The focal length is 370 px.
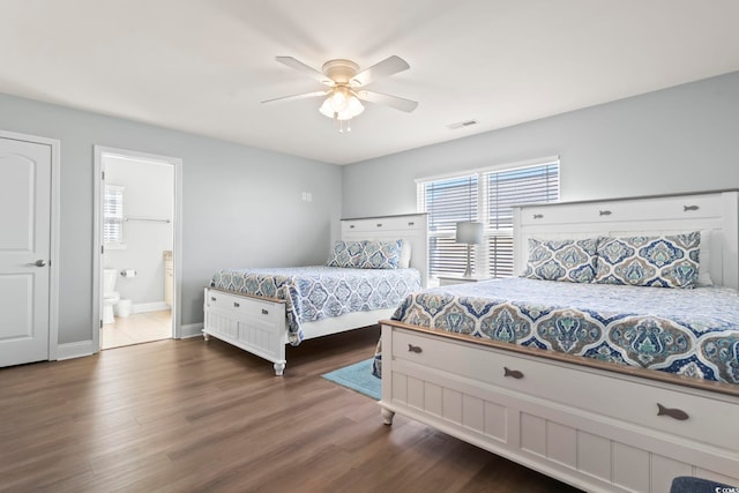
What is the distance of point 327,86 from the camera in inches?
118

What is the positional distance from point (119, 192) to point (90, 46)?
3776 millimetres

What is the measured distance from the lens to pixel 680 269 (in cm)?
250

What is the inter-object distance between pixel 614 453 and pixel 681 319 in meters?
0.57

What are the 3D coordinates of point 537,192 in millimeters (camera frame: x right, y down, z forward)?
(1781, -575, 3938)

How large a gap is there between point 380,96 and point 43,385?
3360 millimetres

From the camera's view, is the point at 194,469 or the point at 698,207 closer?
the point at 194,469

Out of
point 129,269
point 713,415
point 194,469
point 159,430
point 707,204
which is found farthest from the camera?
point 129,269

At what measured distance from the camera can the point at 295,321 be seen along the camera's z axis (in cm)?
314

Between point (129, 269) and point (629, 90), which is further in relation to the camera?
point (129, 269)

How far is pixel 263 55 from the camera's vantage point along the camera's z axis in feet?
8.34

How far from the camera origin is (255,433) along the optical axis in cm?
214

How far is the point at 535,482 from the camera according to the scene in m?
1.71

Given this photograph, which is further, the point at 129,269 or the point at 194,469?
the point at 129,269

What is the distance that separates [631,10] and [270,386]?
3.35 metres

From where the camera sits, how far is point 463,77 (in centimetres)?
289

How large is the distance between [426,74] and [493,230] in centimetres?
208

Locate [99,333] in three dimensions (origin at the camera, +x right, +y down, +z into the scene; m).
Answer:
(-2.71, 0.87, 3.73)

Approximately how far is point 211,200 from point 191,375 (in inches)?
88.4

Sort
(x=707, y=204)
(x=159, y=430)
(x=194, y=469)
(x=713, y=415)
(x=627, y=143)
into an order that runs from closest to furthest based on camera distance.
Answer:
(x=713, y=415) → (x=194, y=469) → (x=159, y=430) → (x=707, y=204) → (x=627, y=143)

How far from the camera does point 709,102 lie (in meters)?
2.93

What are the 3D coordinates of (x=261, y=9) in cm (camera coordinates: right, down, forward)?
(-60, -131, 205)

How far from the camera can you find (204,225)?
448cm
